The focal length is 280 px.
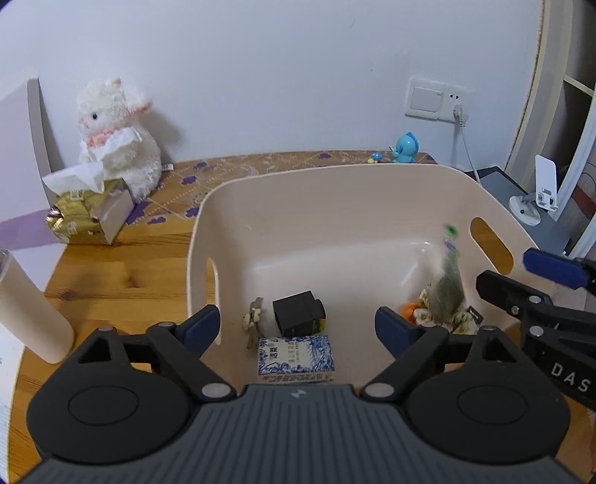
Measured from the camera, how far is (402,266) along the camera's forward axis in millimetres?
333

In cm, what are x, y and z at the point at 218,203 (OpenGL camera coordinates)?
(-7.5, 3.6, -25.1)

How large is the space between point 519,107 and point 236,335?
2.750 feet

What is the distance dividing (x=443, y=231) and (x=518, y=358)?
300mm

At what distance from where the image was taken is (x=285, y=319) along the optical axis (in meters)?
0.248

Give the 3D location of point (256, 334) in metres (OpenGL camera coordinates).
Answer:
(-0.043, -0.094, -0.268)

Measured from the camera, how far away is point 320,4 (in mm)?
350

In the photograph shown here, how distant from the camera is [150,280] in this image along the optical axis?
31.4 cm

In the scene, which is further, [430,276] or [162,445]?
[430,276]

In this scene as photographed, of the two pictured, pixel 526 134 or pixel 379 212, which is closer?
pixel 379 212

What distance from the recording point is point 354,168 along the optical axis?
278 mm

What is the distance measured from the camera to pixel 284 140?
54.3 centimetres

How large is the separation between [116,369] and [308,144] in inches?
21.88

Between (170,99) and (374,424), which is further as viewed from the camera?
(170,99)

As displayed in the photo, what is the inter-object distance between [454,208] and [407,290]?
0.391ft

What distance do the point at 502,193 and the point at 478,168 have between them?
0.142 m

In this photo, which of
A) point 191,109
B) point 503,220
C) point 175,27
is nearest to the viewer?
point 503,220

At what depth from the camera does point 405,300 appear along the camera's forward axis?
299 millimetres

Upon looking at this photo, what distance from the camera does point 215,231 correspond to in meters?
0.253

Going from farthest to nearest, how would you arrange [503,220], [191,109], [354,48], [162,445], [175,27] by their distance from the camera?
1. [191,109]
2. [354,48]
3. [175,27]
4. [503,220]
5. [162,445]

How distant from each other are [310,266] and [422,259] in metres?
0.149

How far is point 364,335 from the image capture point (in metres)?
0.269

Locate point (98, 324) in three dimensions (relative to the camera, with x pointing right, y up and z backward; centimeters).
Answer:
(-24.2, -9.9, -26.2)
